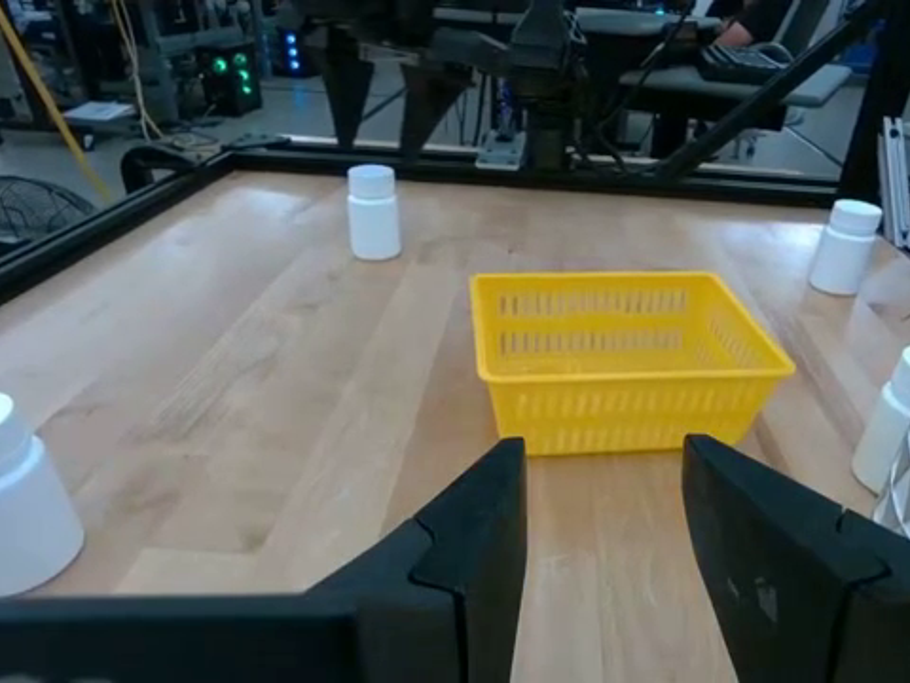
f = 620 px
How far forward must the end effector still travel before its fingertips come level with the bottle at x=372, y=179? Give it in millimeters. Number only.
405

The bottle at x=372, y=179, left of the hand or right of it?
left

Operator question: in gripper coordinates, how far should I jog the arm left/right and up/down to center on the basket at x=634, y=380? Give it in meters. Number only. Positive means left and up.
(-0.032, -0.057)

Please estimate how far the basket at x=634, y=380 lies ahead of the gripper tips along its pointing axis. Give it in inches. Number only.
6.7

